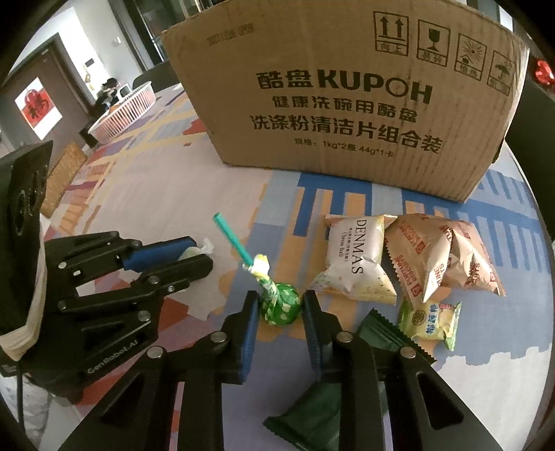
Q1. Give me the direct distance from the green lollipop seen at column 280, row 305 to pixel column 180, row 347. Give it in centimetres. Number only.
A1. 8.7

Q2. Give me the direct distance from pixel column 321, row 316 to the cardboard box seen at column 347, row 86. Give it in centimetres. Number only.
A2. 12.1

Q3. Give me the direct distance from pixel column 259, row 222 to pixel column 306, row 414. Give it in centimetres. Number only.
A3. 13.5

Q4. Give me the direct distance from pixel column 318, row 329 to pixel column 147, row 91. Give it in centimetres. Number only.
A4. 71.0

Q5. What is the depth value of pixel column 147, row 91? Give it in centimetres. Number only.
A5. 42.6

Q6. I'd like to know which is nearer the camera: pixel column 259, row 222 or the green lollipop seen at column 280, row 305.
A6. green lollipop seen at column 280, row 305

